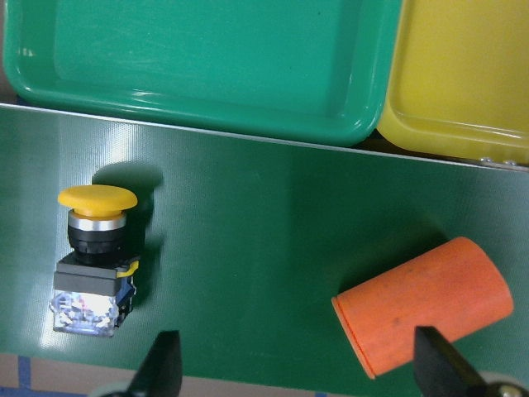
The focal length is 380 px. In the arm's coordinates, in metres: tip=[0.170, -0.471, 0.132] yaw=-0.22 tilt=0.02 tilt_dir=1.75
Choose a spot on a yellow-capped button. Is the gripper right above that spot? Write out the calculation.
Yellow-capped button: at (91, 200)
Where the gripper would land: (287, 285)
Offset right in the picture ≈ -0.101 m
Offset up in the picture ≈ 0.056 m
Picture right, in the arm's axes = (cos(yaw), sin(yaw)) = (cos(-0.22), sin(-0.22)) = (0.976, -0.218)
Picture up, in the arm's axes = (-sin(yaw), cos(yaw)) = (0.218, 0.976)
Move = offset right × picture right + offset up × picture up = -0.101 × (0.976, -0.218) + 0.056 × (0.218, 0.976) = (-0.086, 0.077) m
Goal = tip + move = (0.170, -0.471) + (-0.086, 0.077) = (0.084, -0.394) m
Distance to move = √((-0.086)² + 0.077²) = 0.115 m
Lined up (within 0.02 m)? 0.115 ≥ 0.02, so no
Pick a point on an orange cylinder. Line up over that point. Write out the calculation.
Orange cylinder: at (450, 289)
Where the gripper would land: (287, 285)
Offset right in the picture ≈ 0.081 m
Offset up in the picture ≈ 0.008 m
Picture right, in the arm's axes = (cos(yaw), sin(yaw)) = (cos(-0.22), sin(-0.22)) = (0.976, -0.218)
Picture up, in the arm's axes = (-sin(yaw), cos(yaw)) = (0.218, 0.976)
Move = offset right × picture right + offset up × picture up = 0.081 × (0.976, -0.218) + 0.008 × (0.218, 0.976) = (0.081, -0.010) m
Goal = tip + move = (0.170, -0.471) + (0.081, -0.010) = (0.251, -0.481) m
Distance to move = √(0.081² + (-0.010)²) = 0.082 m
Already lined up (within 0.02 m)? 0.082 ≥ 0.02, so no
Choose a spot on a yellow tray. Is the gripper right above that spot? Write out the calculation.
Yellow tray: at (458, 95)
Where the gripper would land: (287, 285)
Offset right in the picture ≈ 0.127 m
Offset up in the picture ≈ 0.116 m
Picture right, in the arm's axes = (cos(yaw), sin(yaw)) = (cos(-0.22), sin(-0.22)) = (0.976, -0.218)
Picture up, in the arm's axes = (-sin(yaw), cos(yaw)) = (0.218, 0.976)
Move = offset right × picture right + offset up × picture up = 0.127 × (0.976, -0.218) + 0.116 × (0.218, 0.976) = (0.149, 0.086) m
Goal = tip + move = (0.170, -0.471) + (0.149, 0.086) = (0.319, -0.385) m
Distance to move = √(0.149² + 0.086²) = 0.172 m
Lined up (within 0.02 m)? 0.172 ≥ 0.02, so no
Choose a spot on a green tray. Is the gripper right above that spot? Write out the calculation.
Green tray: at (296, 70)
Where the gripper would land: (287, 285)
Offset right in the picture ≈ 0.012 m
Offset up in the picture ≈ 0.136 m
Picture right, in the arm's axes = (cos(yaw), sin(yaw)) = (cos(-0.22), sin(-0.22)) = (0.976, -0.218)
Picture up, in the arm's axes = (-sin(yaw), cos(yaw)) = (0.218, 0.976)
Move = offset right × picture right + offset up × picture up = 0.012 × (0.976, -0.218) + 0.136 × (0.218, 0.976) = (0.041, 0.130) m
Goal = tip + move = (0.170, -0.471) + (0.041, 0.130) = (0.211, -0.341) m
Distance to move = √(0.041² + 0.130²) = 0.136 m
Lined up (within 0.02 m)? 0.136 ≥ 0.02, so no
